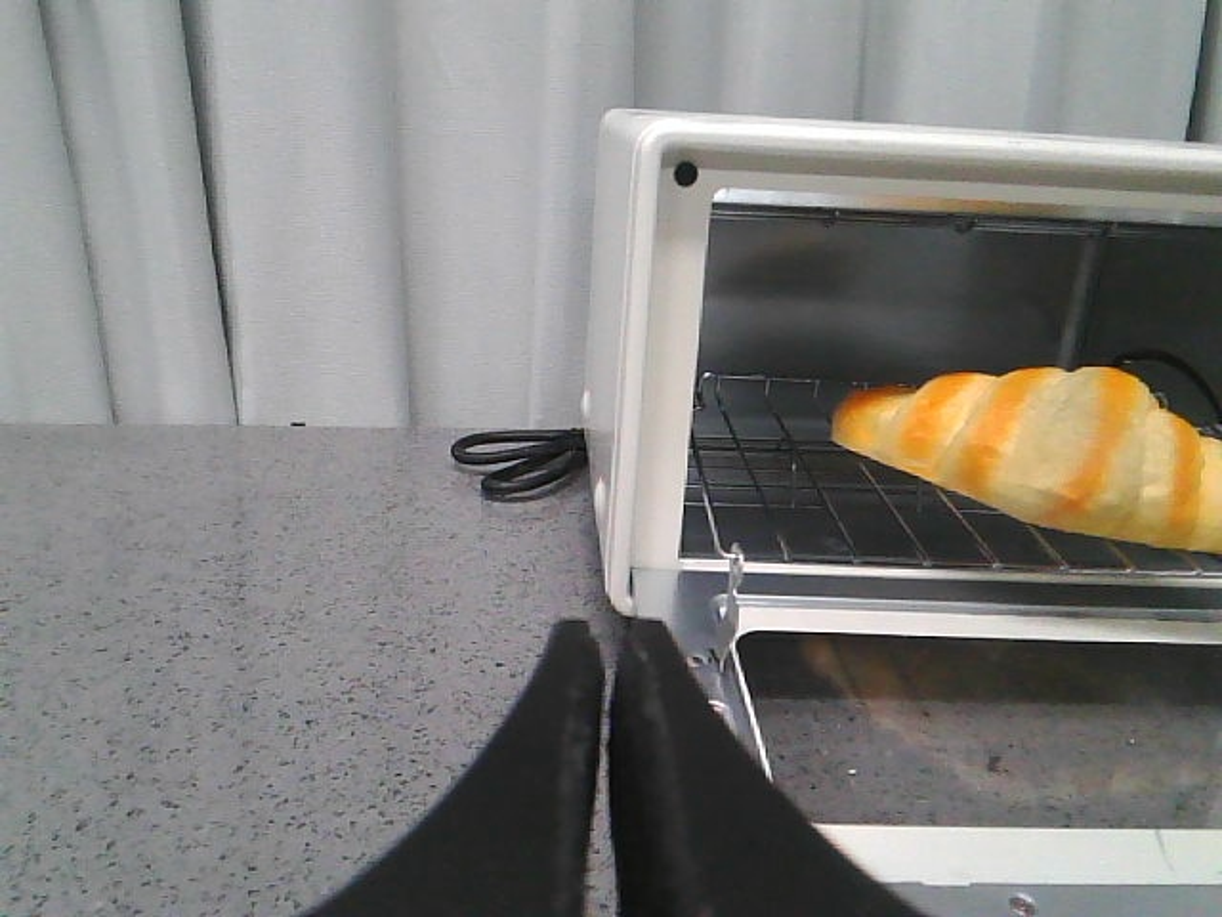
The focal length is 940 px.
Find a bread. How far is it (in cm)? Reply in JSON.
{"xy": [1075, 449], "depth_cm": 31.9}
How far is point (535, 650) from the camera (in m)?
0.382
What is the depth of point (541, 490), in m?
0.534
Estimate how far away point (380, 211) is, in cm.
57.6
